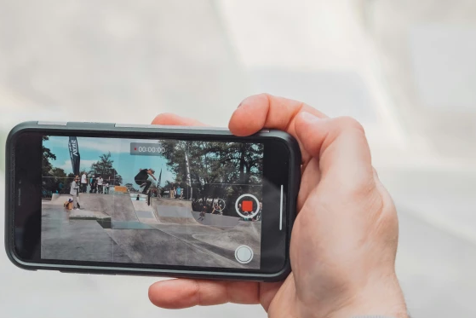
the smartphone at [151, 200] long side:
14.8 centimeters.
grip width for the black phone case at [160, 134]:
7.6 centimeters.
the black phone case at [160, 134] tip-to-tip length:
14.9 centimeters.
